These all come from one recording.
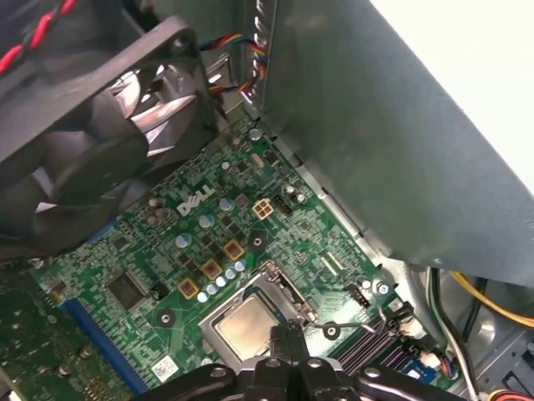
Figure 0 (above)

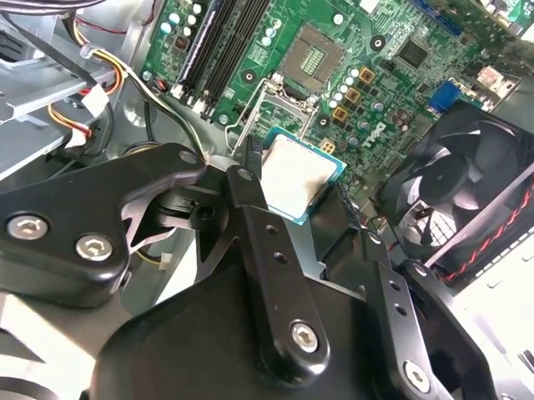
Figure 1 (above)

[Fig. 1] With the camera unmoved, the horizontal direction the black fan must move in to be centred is left.
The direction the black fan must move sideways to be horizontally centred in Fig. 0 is right.
